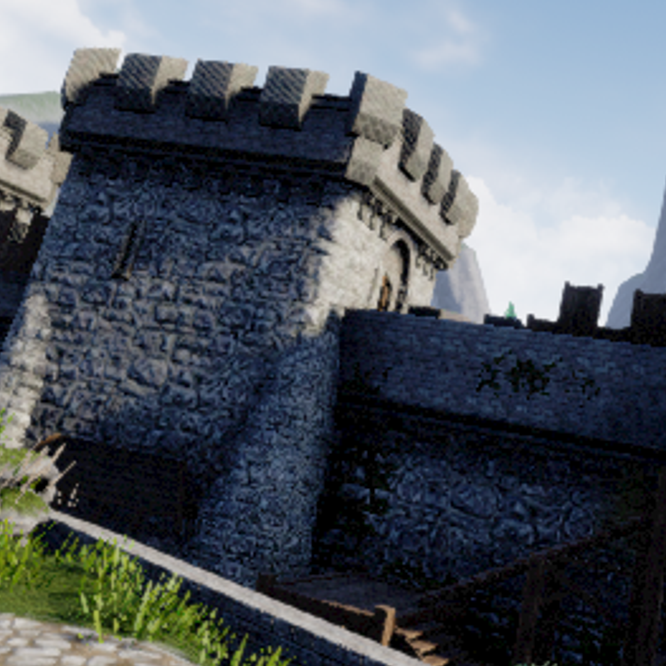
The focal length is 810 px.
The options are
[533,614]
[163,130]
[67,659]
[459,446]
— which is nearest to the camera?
[67,659]

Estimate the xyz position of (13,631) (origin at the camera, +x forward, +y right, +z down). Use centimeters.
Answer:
(819, -258, 248)

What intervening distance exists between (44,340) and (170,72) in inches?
358

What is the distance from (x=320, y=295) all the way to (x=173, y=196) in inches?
237

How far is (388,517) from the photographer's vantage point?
23.8 meters

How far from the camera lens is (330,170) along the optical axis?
79.8ft

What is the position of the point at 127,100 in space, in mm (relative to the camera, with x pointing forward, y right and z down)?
(26923, -6184, -7475)

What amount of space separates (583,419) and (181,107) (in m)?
15.7

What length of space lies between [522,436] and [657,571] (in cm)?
598

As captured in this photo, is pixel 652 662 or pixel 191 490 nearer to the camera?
pixel 652 662

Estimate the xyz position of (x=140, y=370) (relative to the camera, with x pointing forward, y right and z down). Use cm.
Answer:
(2588, -525, 91)

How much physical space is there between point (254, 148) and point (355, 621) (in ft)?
46.0

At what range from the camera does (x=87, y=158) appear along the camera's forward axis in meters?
27.9

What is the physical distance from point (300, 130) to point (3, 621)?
1854 centimetres

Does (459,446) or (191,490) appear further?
(191,490)

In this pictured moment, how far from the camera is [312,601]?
18.4 m

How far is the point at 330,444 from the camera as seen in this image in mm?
24820

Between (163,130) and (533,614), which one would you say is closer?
(533,614)

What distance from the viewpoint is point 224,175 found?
25.9 metres

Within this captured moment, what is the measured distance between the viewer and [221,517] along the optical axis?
76.5ft

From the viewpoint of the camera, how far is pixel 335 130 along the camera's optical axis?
2436 centimetres

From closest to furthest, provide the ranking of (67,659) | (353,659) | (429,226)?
(67,659)
(353,659)
(429,226)

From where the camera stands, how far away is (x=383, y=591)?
20.6 m
